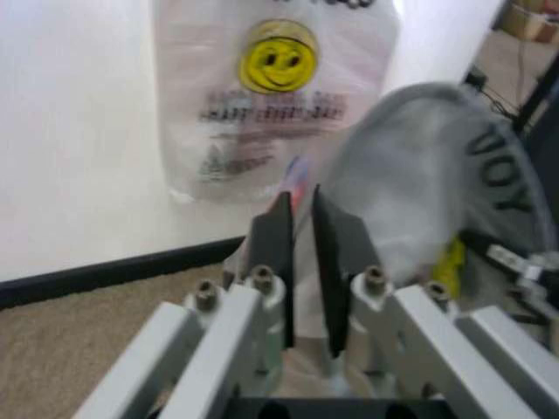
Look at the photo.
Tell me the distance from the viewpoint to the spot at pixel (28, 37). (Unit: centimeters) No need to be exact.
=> 32cm.
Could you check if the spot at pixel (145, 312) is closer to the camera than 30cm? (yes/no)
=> No.
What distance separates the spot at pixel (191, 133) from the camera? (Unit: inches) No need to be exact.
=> 16in.
